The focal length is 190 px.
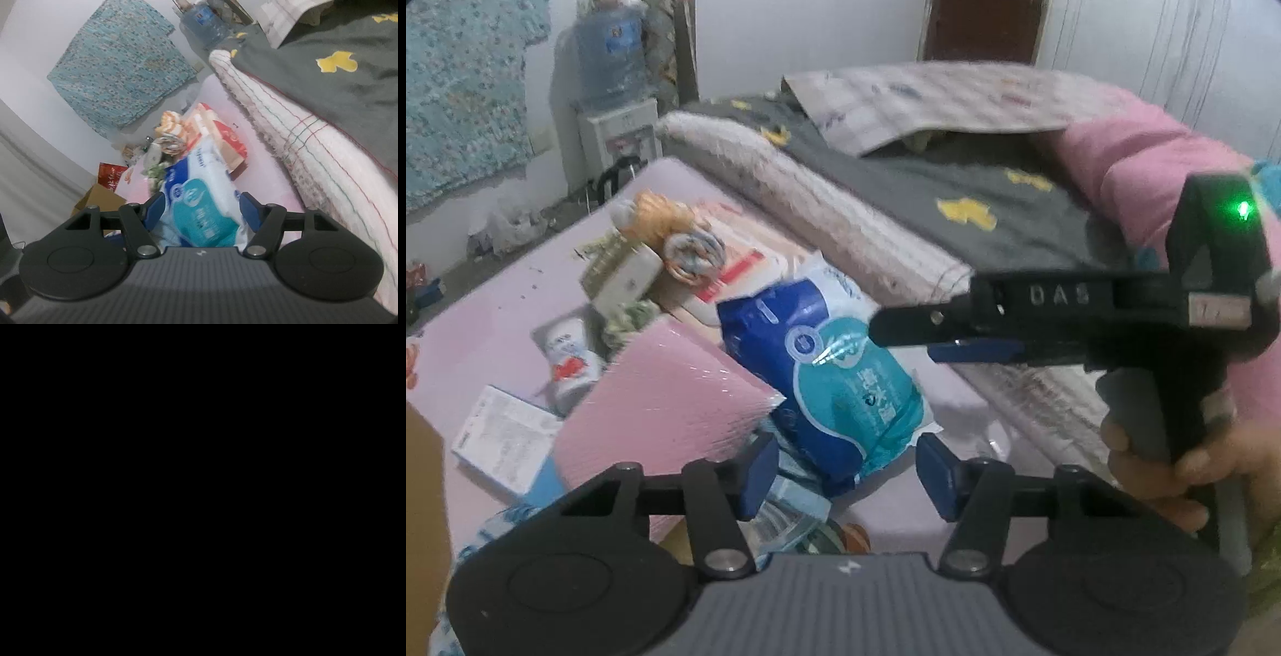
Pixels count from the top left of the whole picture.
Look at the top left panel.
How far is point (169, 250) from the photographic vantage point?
0.199 feet

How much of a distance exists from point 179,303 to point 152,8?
1824 mm

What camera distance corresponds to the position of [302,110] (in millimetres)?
156

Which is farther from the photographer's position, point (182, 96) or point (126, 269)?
point (182, 96)

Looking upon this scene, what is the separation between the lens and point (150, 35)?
1.28m

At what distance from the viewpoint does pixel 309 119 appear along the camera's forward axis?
0.14m

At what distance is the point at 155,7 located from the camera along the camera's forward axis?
116.4 centimetres

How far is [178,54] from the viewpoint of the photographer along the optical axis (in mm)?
1406

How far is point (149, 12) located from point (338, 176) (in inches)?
70.01

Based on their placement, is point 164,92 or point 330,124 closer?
point 330,124

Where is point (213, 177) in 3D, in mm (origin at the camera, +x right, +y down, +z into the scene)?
(11, 15, 182)

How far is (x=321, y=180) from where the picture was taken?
0.11 metres

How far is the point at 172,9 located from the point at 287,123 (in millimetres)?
1679

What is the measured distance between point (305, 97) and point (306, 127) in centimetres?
4.4

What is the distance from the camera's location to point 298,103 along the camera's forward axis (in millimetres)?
165

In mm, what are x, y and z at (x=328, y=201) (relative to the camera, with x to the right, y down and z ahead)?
(83, 26, 100)

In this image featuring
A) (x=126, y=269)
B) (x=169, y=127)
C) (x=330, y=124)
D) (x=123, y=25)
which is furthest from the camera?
(x=123, y=25)
